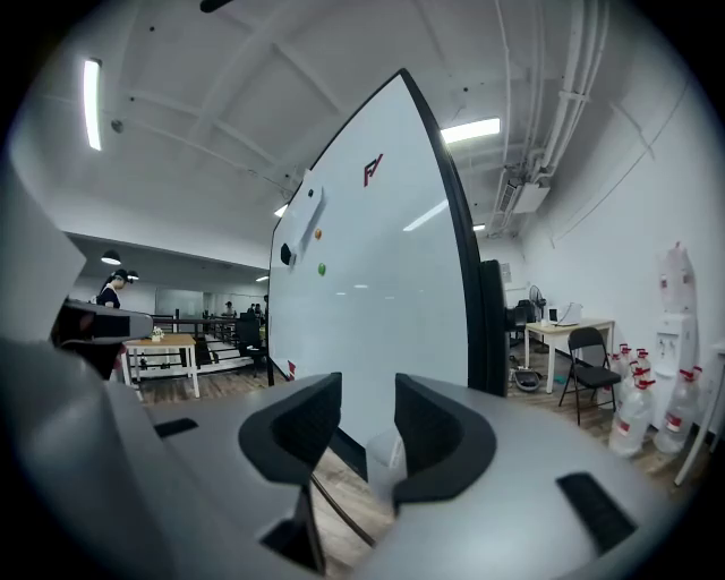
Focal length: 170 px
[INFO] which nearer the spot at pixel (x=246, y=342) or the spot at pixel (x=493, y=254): The spot at pixel (x=246, y=342)
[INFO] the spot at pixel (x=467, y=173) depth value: 2.57 m
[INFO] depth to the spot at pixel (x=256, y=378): 2.55 m
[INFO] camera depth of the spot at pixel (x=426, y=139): 0.21 m
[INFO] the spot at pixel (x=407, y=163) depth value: 0.24 m
